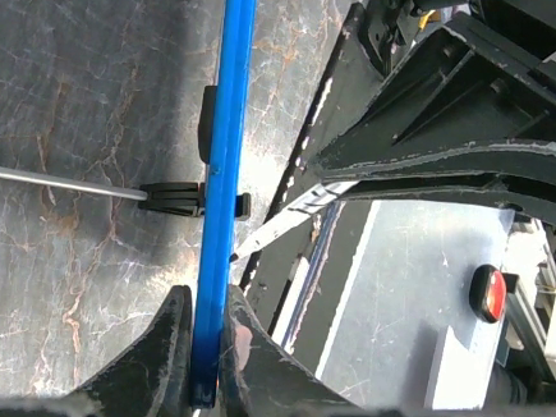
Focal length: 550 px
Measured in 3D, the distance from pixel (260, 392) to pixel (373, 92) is 44.0 cm.
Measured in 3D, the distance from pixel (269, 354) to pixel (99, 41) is 22.0 cm.
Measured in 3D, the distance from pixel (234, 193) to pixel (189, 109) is 22.1 cm.
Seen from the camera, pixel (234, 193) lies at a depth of 10.9 cm.
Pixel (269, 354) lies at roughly 9.6 cm from the camera.
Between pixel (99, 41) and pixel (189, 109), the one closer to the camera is pixel (99, 41).
